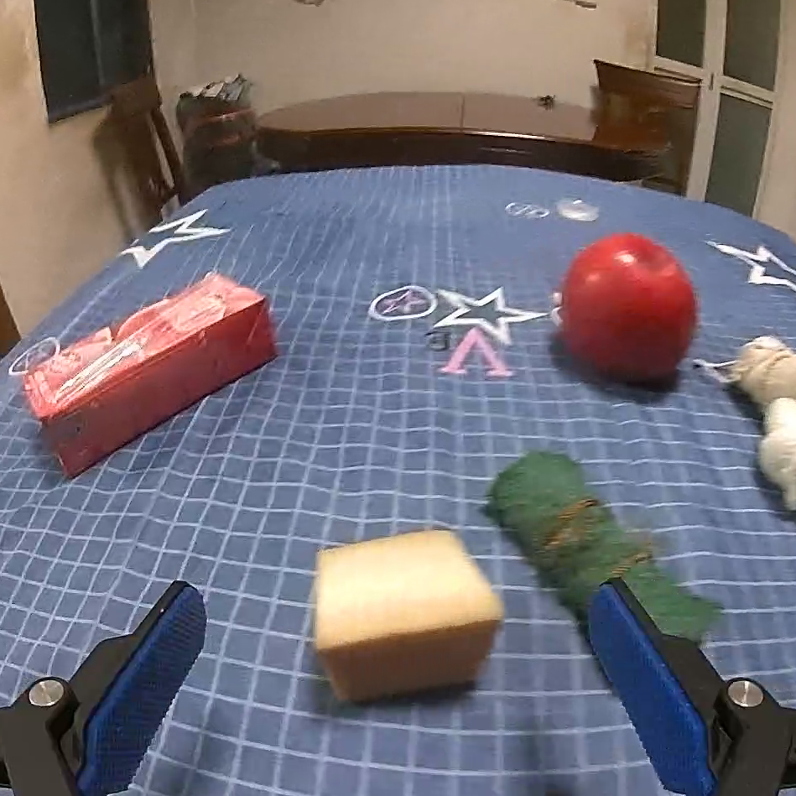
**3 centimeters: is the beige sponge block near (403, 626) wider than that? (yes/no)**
Yes

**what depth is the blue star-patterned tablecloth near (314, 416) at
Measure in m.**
Around 0.241 meters

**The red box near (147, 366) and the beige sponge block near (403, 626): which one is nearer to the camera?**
The beige sponge block

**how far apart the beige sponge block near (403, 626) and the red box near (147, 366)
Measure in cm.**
Around 17.7 centimeters

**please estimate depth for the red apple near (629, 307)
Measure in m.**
Around 0.227 meters

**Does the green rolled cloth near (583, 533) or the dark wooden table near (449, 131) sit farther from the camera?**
The dark wooden table

